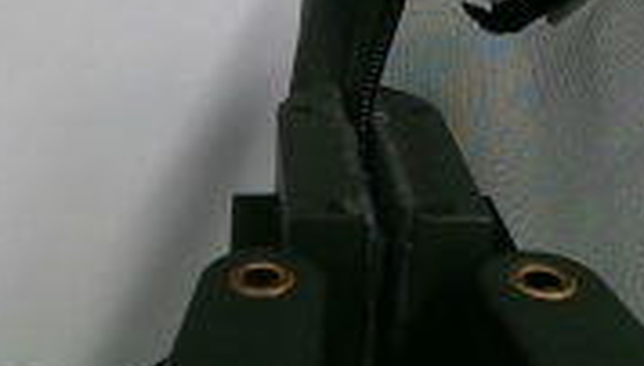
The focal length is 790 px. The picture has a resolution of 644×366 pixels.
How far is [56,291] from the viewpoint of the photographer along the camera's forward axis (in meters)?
0.207

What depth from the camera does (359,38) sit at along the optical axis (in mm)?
120

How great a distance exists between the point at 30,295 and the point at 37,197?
2.9 centimetres

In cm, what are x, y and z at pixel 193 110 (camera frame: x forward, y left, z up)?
(23.9, 4.0, 2.2)

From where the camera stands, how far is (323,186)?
86mm

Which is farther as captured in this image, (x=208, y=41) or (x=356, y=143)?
(x=208, y=41)

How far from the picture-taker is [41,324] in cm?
20.2

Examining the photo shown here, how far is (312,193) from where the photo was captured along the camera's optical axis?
84 mm

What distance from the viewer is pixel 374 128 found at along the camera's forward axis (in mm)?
102

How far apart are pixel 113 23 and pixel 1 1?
3.9 centimetres

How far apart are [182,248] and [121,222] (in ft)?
0.062

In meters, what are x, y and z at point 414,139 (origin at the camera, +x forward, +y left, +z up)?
(0.096, -0.011, 0.005)

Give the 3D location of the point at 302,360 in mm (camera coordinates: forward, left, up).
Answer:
(63, 2, -14)

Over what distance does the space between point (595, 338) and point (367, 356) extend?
27 mm

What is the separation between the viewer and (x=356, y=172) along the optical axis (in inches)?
3.49

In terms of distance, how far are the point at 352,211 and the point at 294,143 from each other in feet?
0.052

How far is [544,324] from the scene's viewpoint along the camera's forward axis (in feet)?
0.223

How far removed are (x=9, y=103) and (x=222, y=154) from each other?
0.223 feet

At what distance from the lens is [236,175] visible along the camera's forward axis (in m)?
0.230
